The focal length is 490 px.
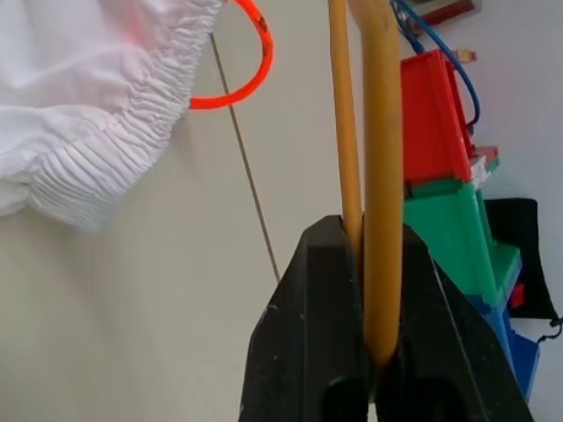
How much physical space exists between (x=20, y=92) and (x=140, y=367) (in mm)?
124

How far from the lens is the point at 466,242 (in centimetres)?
45.6

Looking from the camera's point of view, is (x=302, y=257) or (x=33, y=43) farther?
(x=33, y=43)

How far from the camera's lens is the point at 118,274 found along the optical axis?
0.693 feet

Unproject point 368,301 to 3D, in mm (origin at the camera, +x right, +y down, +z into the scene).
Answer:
(11, 12, 62)

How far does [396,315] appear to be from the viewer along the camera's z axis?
0.06 m

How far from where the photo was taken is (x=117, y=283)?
210 millimetres

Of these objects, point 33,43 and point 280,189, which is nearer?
point 33,43

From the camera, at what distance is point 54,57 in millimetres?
167

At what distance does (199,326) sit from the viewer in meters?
0.25

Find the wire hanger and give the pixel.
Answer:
(371,126)

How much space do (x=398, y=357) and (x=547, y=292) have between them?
62.5 centimetres

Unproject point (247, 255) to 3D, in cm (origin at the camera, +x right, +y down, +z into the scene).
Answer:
(-1.9, 2.6, 28.6)

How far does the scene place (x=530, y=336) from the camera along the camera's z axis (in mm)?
612

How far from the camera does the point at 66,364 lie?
0.19m

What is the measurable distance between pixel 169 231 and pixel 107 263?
39mm

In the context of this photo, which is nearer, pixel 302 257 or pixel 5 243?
pixel 302 257
